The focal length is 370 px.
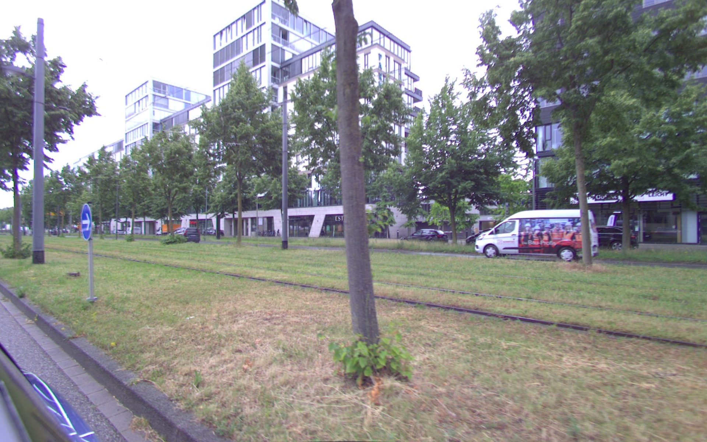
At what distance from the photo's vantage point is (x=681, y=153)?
17.0 meters

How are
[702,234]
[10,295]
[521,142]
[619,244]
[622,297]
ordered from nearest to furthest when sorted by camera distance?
[622,297], [10,295], [521,142], [619,244], [702,234]

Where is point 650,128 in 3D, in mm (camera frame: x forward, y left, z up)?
(16150, -13292, 3898)

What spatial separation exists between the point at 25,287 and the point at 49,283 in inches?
30.5

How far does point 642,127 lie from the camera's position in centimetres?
1629

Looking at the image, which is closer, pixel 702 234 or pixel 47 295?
pixel 47 295

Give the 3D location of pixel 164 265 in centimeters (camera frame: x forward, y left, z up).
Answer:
(1322, 660, -161)

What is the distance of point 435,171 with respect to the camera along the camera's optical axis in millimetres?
25722

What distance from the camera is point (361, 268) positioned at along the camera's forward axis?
11.8 m

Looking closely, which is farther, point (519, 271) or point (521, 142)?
point (521, 142)

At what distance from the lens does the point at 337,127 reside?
312cm

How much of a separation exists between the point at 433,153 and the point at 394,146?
8.07 metres

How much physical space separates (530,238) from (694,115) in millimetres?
9107

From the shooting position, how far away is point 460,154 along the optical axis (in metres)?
24.1

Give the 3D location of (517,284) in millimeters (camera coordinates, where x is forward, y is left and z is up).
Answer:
(8129, -3745, -1386)

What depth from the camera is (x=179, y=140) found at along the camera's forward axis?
100ft

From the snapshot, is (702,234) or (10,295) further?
(702,234)

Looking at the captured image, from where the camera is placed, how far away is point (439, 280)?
880 cm

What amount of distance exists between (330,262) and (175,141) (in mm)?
24697

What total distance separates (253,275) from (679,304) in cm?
899

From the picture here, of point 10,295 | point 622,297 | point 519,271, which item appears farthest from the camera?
point 519,271

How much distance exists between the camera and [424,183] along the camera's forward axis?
26.5m

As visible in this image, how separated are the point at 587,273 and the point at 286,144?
16.3 metres
